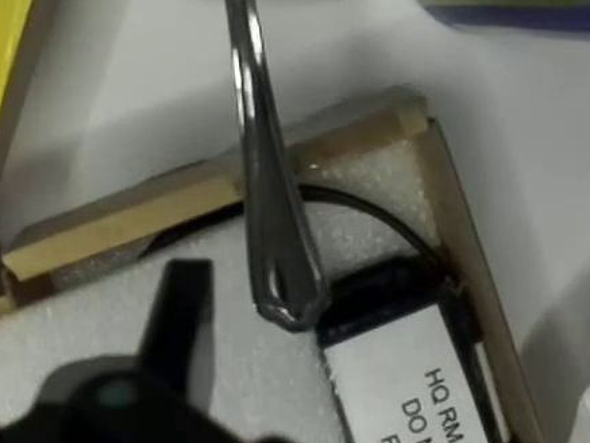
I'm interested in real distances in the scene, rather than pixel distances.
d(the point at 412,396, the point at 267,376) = 4.6 centimeters
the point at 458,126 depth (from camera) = 31.0 centimeters
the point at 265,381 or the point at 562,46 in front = The point at 265,381
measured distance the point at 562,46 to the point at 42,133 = 16.2 centimeters
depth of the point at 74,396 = 11.5 centimeters
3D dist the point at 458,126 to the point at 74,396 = 21.5 centimeters
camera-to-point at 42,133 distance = 29.2 centimeters
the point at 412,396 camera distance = 28.5 centimeters
